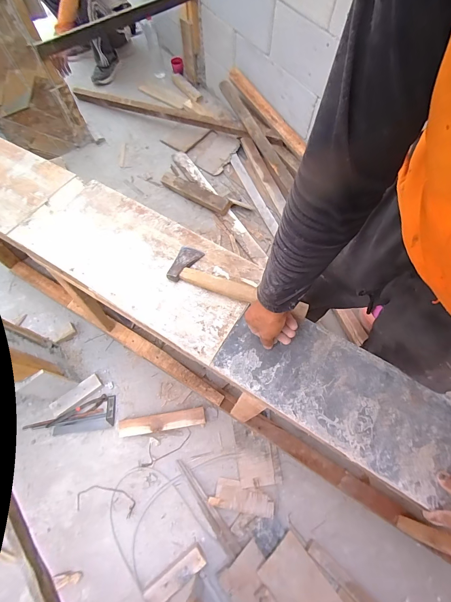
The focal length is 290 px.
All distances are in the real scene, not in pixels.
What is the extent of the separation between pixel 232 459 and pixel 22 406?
83.0cm

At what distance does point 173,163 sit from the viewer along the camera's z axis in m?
1.692

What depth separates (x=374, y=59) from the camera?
18.8 cm

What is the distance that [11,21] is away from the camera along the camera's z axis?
1.241m

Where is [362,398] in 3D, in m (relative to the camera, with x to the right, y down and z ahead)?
(0.262, 0.187, 0.548)

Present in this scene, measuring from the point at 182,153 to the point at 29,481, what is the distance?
5.680ft

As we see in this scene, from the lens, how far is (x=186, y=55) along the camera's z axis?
5.978 feet

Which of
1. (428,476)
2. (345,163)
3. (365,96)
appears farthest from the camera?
(428,476)

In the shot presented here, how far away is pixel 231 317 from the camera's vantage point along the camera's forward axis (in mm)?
614

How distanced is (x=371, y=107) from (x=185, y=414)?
1073 mm

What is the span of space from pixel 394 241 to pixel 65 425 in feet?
3.926

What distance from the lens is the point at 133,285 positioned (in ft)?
2.114

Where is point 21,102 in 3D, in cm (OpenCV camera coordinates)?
(-101.9, -99.0, 143.2)

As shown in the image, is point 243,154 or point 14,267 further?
point 243,154

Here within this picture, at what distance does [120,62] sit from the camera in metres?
2.147

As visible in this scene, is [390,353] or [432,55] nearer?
[432,55]

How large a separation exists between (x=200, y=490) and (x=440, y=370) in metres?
0.882

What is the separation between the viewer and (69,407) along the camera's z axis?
3.564ft

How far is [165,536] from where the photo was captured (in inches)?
37.75

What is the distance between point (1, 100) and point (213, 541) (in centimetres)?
207.9

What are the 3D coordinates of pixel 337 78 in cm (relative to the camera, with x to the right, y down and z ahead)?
(8.9, -17.6, 22.7)

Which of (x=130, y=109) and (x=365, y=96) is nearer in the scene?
(x=365, y=96)

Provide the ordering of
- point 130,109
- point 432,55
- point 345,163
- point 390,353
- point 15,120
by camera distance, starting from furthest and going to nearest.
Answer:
1. point 130,109
2. point 15,120
3. point 390,353
4. point 345,163
5. point 432,55
